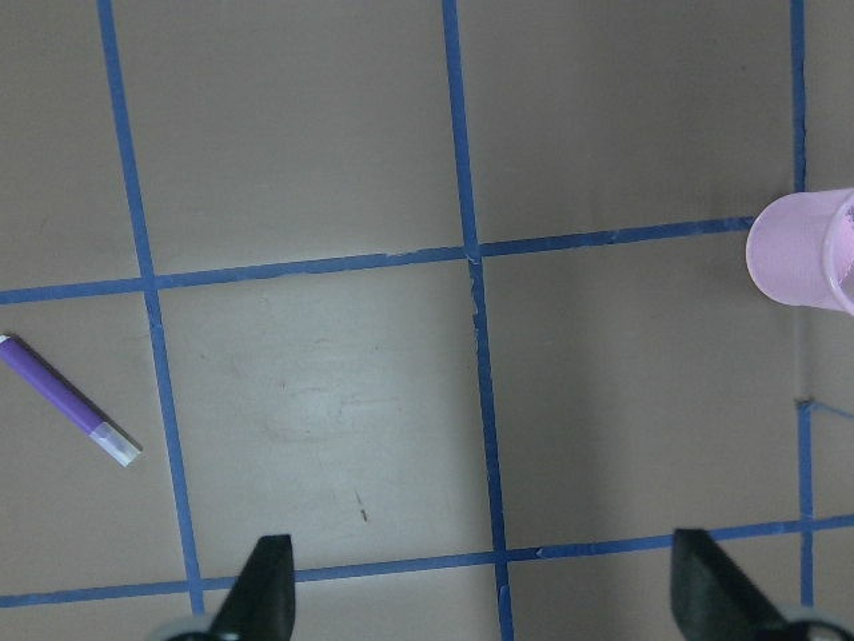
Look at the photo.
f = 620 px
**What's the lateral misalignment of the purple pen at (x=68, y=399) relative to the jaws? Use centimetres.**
left: 28.4 cm

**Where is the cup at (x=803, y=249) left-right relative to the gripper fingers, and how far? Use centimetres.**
right: 21.7 cm

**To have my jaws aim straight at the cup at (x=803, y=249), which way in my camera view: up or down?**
up

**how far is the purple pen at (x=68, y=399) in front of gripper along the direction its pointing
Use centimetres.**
approximately 29.5 cm

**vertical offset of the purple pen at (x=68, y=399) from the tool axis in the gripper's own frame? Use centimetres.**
down: 3.4 cm

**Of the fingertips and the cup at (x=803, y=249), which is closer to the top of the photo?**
the cup at (x=803, y=249)

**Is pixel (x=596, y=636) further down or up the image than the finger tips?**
down

